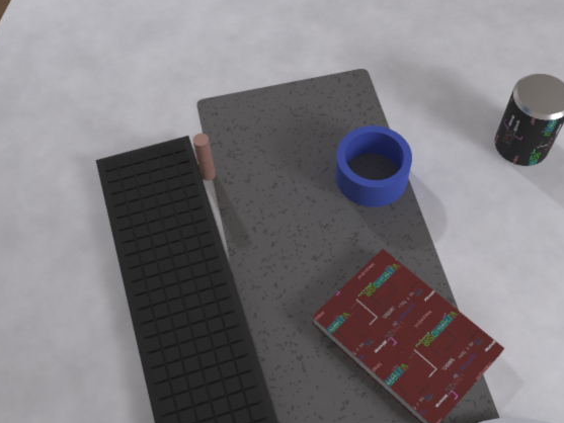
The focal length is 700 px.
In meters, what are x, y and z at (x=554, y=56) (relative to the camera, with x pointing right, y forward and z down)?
(0.408, 1.050, -0.233)

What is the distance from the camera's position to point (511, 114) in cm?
89.3

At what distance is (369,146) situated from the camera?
0.954 metres

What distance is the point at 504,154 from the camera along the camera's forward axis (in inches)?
37.29

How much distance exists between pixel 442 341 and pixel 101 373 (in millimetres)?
398

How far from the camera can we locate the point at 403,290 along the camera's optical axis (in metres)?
0.840

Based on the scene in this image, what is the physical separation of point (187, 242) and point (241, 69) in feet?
1.008

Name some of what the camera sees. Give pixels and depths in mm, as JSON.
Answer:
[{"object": "cylinder", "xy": [204, 156], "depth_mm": 905}, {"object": "book", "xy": [407, 338], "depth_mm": 809}, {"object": "keyboard", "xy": [185, 311], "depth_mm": 843}]

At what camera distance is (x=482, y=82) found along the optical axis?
1029mm

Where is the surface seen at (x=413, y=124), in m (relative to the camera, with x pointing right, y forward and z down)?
(0.186, 0.993, -0.122)

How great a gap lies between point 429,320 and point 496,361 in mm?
91

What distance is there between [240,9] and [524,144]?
1.612 ft

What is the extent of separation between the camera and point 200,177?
94.1 cm

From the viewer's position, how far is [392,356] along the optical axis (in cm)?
79.9

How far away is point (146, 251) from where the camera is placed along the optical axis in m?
0.882
